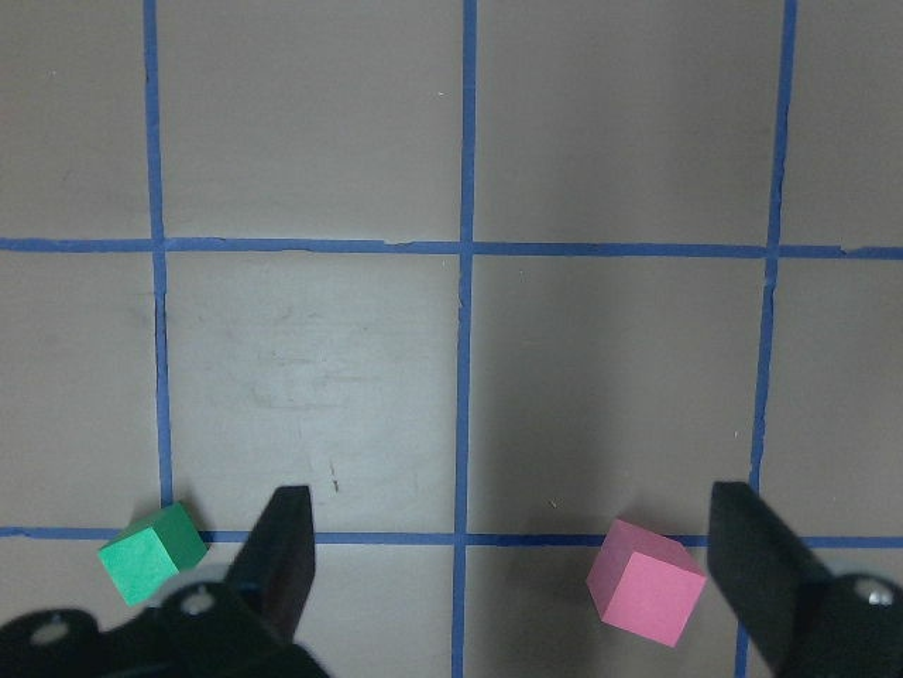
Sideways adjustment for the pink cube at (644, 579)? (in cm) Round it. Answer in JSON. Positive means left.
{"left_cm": -11}
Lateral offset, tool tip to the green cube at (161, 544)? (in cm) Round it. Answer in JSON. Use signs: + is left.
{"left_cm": 24}
